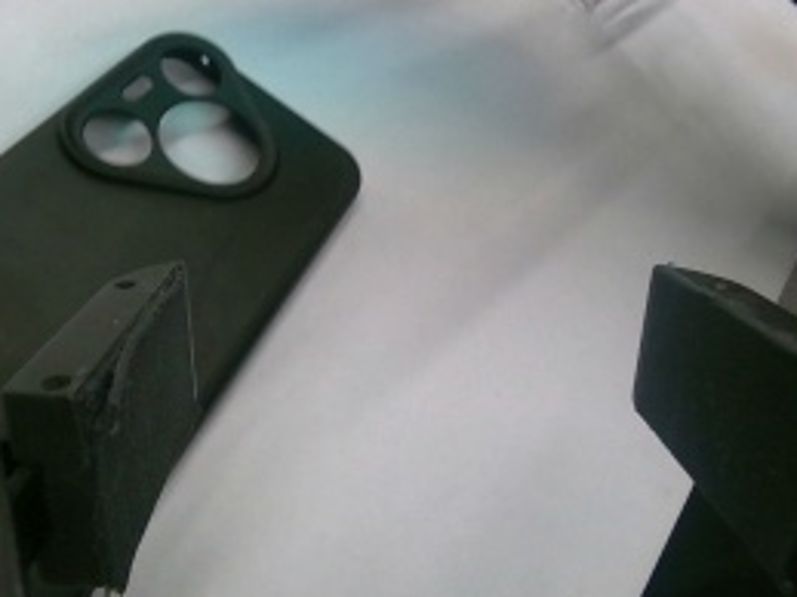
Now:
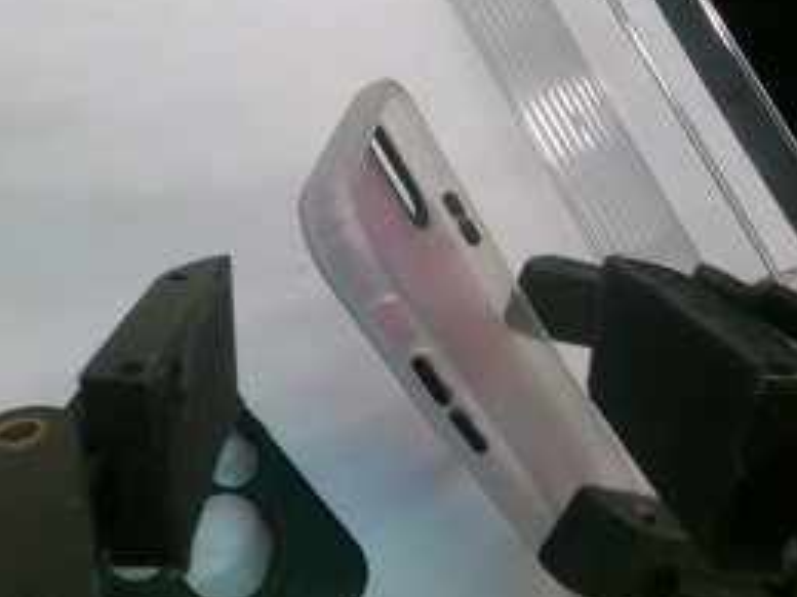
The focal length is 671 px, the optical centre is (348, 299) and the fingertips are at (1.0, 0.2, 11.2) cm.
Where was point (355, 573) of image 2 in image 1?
[346, 169]
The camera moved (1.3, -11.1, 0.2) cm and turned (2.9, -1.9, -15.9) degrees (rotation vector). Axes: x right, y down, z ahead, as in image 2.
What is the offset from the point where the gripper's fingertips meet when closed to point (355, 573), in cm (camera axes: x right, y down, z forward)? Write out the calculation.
Same point in image 1: (346, 169)
Lens distortion: small
Corrected for the turn = (346, 169) rotated by (-2.9, 1.9, 15.9) degrees = (399, 211)
Parallax in y = 211 − 573 = -362 px
Pixels from centre = 211 − 299 = -88 px
Depth = (focal length × move down − pixels from centre × move ahead) ÷ parallax = (671 × (-11.1) − (-88) × 0.2) ÷ (-362) = (-7448.1 − (-17.6)) ÷ (-362) = -7430.5 ÷ (-362) = 20.5 cm
Right of the camera = (x − centre x) × depth ÷ focal length = (355 − 348) × 20.5 ÷ 671 = 0.2 cm
Down from the camera = (y − centre y) × depth ÷ focal length = (573 − 299) × 20.5 ÷ 671 = 8.4 cm
From the fingertips = (right, down, depth) − fingertips = (0.2, 8.4, 20.5) − (1.0, 0.2, 11.2) = (-0.8, 8.2, 9.3) cm
Would the fingertips close on that exact spot? no
